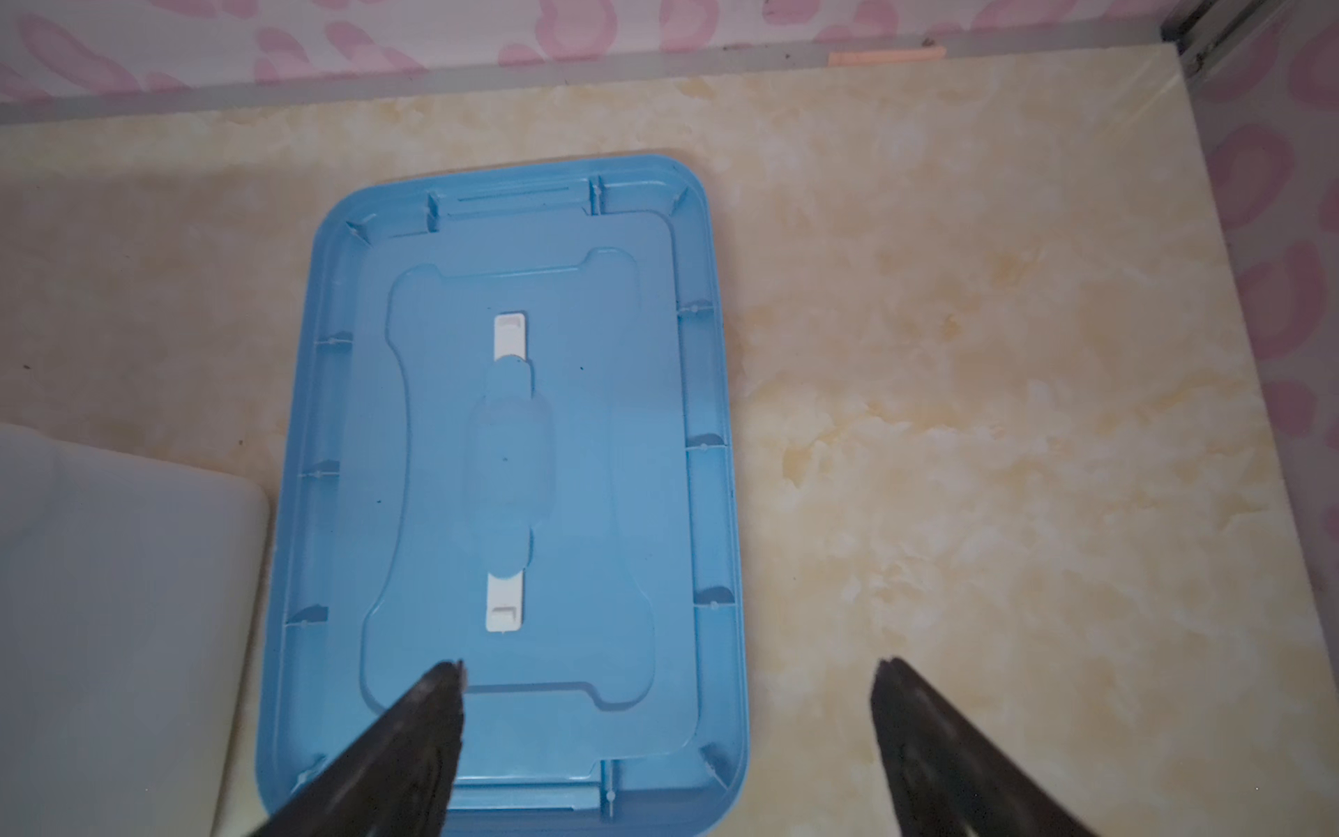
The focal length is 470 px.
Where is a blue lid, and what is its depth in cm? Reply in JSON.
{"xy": [509, 495], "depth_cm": 25.9}
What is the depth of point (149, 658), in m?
0.21
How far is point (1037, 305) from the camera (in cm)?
26.1
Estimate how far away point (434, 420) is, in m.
0.27
